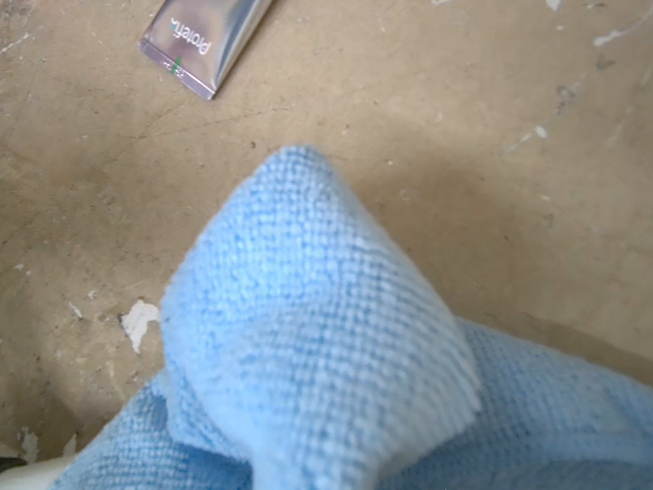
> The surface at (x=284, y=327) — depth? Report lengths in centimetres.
6.5 centimeters
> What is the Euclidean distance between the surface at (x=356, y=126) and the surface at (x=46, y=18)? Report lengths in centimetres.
19.7 centimeters
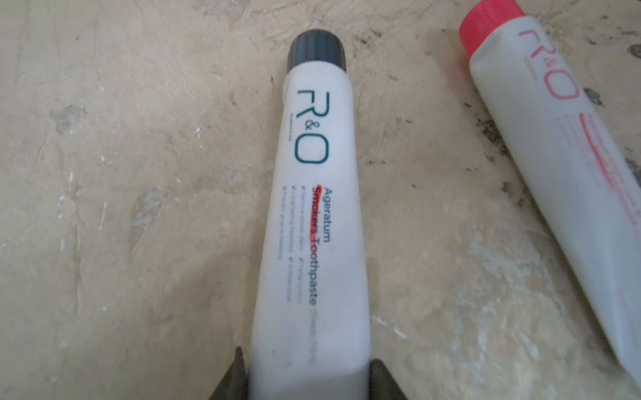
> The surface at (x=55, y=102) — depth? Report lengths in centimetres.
14.8 centimeters
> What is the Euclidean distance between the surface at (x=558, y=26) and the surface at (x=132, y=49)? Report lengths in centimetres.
26.4 centimeters
